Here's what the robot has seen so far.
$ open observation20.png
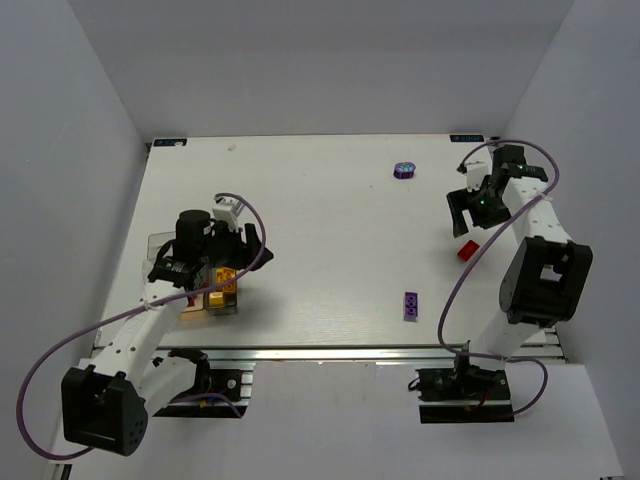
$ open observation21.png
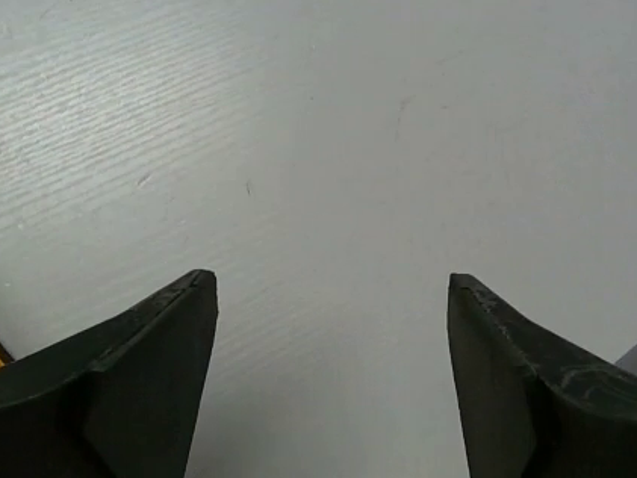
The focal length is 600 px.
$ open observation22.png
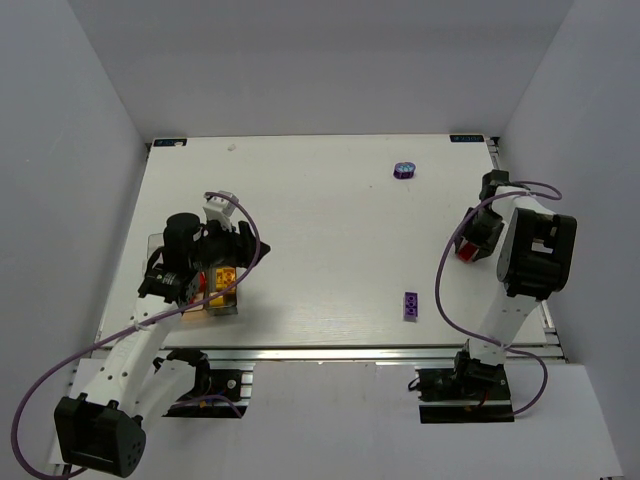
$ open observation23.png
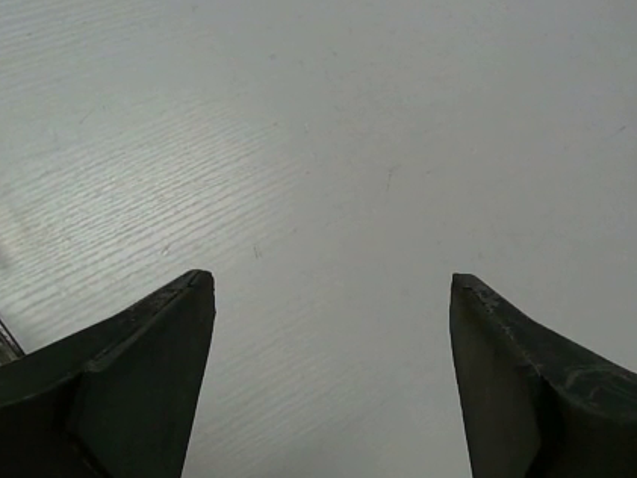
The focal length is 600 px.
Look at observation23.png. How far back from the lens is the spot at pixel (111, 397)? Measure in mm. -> The z-distance from the camera to the spot at pixel (111, 397) is 91 mm.
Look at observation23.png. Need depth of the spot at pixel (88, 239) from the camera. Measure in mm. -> The spot at pixel (88, 239) has a depth from the camera of 312 mm.
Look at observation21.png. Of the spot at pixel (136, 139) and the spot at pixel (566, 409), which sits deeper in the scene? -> Of the two, the spot at pixel (136, 139) and the spot at pixel (566, 409), the farther is the spot at pixel (136, 139).
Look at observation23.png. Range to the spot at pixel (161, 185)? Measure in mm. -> Looking through the camera, the spot at pixel (161, 185) is about 328 mm away.
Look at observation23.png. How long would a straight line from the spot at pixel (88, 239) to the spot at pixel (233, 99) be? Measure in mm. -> A string stretched from the spot at pixel (88, 239) to the spot at pixel (233, 99) would measure 114 mm.
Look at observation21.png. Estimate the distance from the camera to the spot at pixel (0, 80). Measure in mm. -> Relative to the camera, the spot at pixel (0, 80) sits at a depth of 254 mm.
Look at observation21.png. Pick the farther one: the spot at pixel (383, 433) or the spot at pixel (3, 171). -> For the spot at pixel (383, 433) versus the spot at pixel (3, 171), the deeper object is the spot at pixel (383, 433).
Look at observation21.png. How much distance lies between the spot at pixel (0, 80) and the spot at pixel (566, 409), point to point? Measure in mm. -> Straight-line distance, the spot at pixel (0, 80) to the spot at pixel (566, 409): 263 mm.
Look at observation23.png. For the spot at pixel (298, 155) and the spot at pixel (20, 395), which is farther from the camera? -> When the spot at pixel (298, 155) and the spot at pixel (20, 395) are compared by camera distance, the farther is the spot at pixel (298, 155).
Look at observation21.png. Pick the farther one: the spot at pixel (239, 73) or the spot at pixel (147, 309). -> As for the spot at pixel (239, 73) and the spot at pixel (147, 309), the farther away is the spot at pixel (239, 73).
